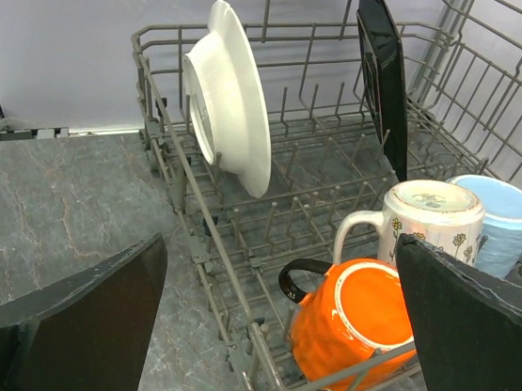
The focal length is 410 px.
Prompt: Which direction, left or right, is a sideways-moving arm going if it passes over the patterned mug at (432,210) before the orange mug at (352,322)?
Response: Left

Prompt: With pixel x growing to the right, is the x of the patterned mug at (432,210) minus the x of the orange mug at (352,322) negative or positive?
Response: Positive

